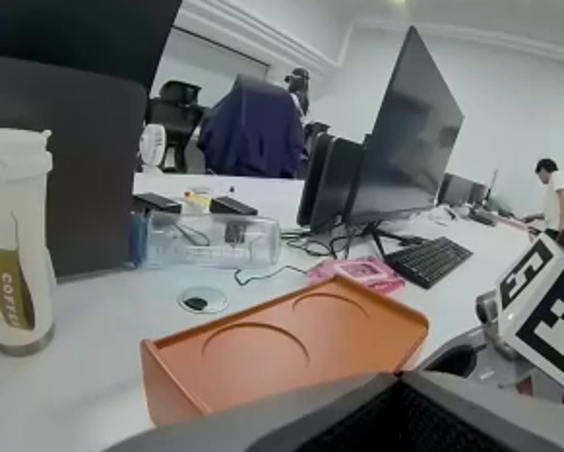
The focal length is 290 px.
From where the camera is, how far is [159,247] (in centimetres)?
48.2

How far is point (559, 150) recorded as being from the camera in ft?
7.378

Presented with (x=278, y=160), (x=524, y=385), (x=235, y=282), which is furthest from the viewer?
(x=278, y=160)

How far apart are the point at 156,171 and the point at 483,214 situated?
6.253ft

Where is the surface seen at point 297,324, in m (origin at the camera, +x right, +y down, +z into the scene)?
(0.012, 0.095, 0.281)

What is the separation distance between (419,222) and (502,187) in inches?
100.02

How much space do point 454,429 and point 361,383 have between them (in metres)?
0.036

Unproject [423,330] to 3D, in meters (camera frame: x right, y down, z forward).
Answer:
(0.148, 0.119, 0.285)

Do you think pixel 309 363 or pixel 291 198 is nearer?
pixel 309 363

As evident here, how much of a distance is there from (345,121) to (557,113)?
2.943 metres

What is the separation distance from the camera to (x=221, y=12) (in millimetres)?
2854

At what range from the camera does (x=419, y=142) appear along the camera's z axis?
0.628 metres

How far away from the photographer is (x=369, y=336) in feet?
0.897

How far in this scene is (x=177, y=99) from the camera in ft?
7.701

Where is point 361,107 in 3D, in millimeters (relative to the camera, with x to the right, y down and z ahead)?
(1079, -1754, 4019)

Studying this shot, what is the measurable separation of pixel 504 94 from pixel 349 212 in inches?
142.62

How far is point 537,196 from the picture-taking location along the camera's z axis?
8.124ft

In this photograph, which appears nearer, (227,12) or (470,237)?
(470,237)

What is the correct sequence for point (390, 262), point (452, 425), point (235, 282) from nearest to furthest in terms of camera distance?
point (452, 425)
point (235, 282)
point (390, 262)

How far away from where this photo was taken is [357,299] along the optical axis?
339 mm

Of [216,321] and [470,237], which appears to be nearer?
[216,321]

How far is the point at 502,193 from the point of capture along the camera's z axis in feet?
9.069

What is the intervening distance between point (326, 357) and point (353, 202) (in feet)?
1.056
